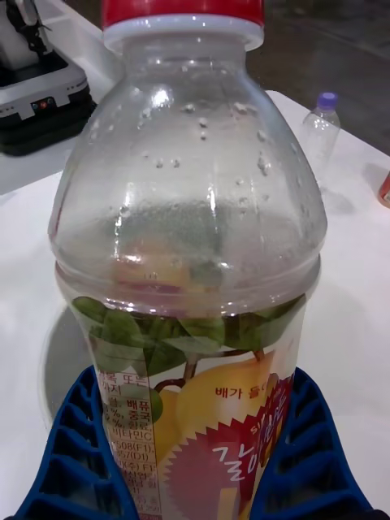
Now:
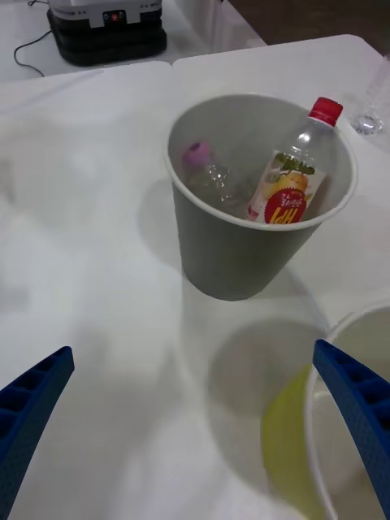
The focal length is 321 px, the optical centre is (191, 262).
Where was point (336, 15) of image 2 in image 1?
[256, 53]
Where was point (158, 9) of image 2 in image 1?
[85, 87]
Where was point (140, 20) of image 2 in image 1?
[69, 101]
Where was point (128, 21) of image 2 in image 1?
[58, 104]
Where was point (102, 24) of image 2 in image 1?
[33, 114]
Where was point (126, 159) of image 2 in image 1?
[50, 298]
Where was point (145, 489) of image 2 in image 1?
out of view
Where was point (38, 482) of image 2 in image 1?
out of view
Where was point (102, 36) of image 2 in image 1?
[36, 123]
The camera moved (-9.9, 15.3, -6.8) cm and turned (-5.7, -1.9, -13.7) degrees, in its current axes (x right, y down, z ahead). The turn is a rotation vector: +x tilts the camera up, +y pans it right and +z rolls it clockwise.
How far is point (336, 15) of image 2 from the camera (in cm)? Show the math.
Same point in image 1: (256, 53)
Lens distortion: too large to triangulate
Estimated depth ≈ 261.6 cm
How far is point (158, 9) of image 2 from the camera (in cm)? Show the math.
Same point in image 1: (85, 87)
Lens distortion: too large to triangulate
Estimated depth ≈ 196.1 cm
